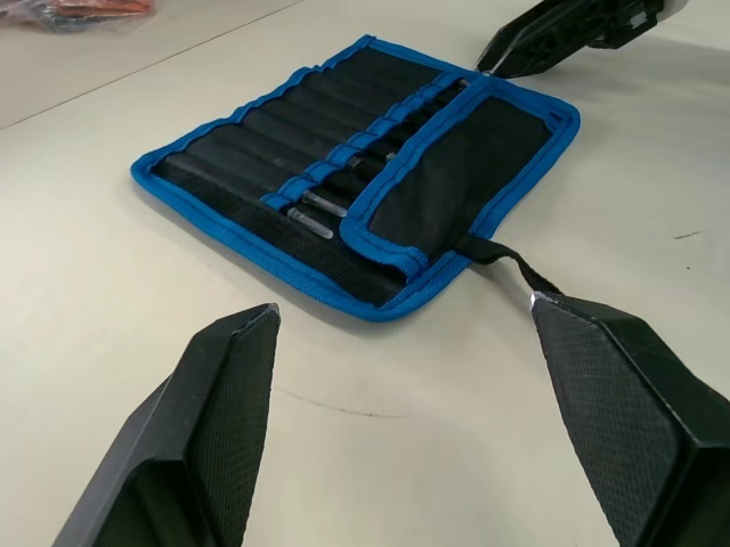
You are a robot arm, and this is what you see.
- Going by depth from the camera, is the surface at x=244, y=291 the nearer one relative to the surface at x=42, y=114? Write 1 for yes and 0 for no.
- 1
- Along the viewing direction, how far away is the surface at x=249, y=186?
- Around 219 mm.
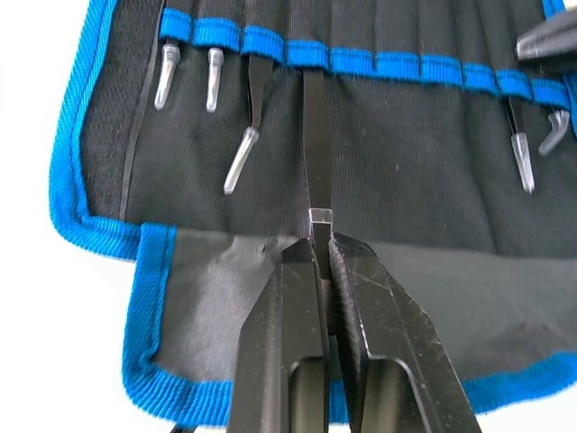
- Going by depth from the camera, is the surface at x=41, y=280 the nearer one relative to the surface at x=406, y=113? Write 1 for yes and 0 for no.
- 1
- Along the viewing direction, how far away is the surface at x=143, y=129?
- Around 115 mm.
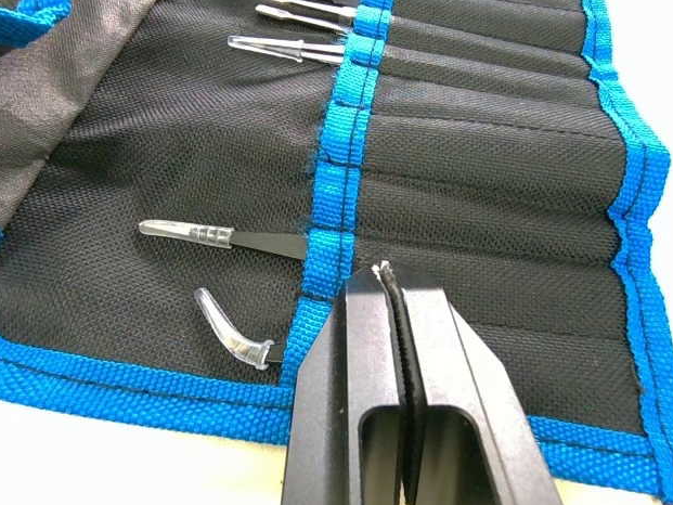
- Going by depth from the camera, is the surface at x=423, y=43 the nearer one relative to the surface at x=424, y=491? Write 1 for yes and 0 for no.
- 0
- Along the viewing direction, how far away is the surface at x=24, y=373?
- Around 90 mm.
